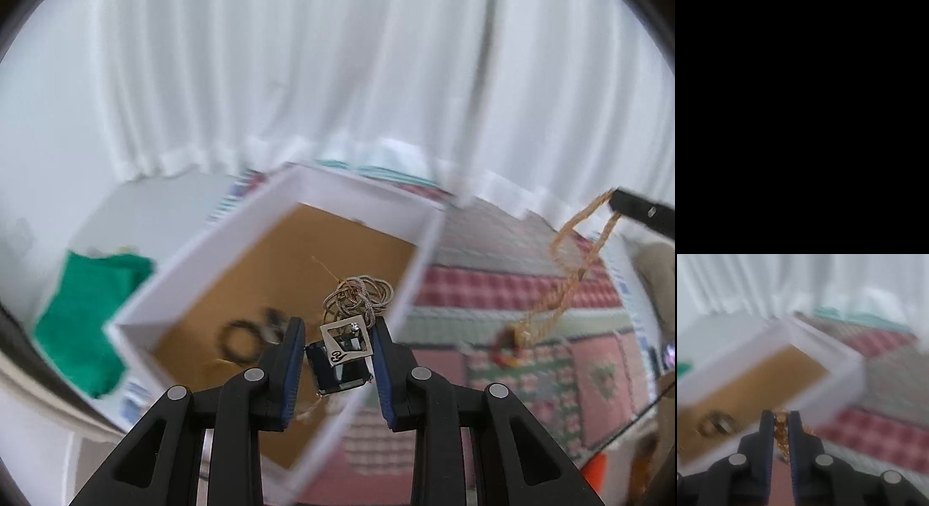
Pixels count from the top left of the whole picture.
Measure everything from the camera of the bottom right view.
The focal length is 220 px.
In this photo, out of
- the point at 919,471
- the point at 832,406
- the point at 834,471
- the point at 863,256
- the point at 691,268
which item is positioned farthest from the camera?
the point at 691,268

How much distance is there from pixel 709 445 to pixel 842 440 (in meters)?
0.29

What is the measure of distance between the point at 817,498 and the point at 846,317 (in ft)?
2.20

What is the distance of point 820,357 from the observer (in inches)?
21.46

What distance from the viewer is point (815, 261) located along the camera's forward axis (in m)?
0.59

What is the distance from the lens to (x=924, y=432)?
363 millimetres

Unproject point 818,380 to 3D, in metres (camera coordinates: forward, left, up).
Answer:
(0.529, -0.037, -0.002)

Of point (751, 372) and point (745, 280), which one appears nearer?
point (751, 372)

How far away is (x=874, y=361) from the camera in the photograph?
528 mm

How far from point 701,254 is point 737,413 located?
0.76m

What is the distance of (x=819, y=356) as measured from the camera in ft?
1.78

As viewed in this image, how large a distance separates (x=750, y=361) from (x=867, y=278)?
427 mm

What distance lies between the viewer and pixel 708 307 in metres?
1.06

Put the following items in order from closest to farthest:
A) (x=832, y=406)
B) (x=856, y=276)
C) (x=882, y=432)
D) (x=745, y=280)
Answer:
(x=882, y=432), (x=832, y=406), (x=856, y=276), (x=745, y=280)

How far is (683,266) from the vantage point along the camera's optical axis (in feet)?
2.96

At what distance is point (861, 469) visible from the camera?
1.157ft

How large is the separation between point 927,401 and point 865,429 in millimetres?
145

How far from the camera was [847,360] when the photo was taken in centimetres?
41.5

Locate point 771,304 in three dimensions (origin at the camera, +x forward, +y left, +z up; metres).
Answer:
(0.825, 0.122, 0.294)

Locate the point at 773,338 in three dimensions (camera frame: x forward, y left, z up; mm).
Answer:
(626, 85, 120)

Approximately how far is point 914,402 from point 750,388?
1.308 ft

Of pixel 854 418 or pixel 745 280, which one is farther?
pixel 745 280

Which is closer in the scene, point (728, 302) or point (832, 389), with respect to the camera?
point (832, 389)
